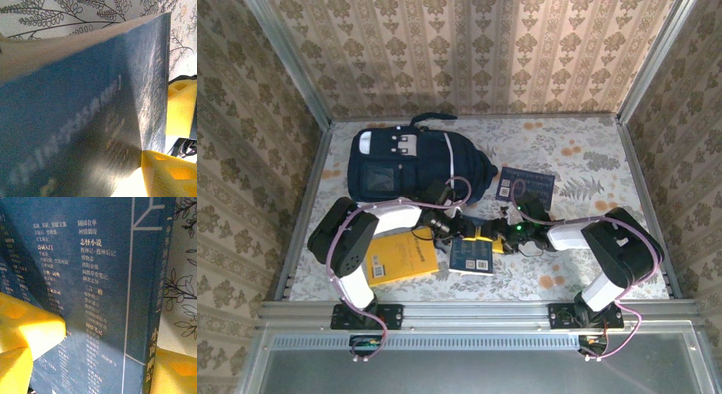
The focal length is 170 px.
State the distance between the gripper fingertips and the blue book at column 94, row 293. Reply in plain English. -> The blue book at column 94, row 293 is 4 cm away.
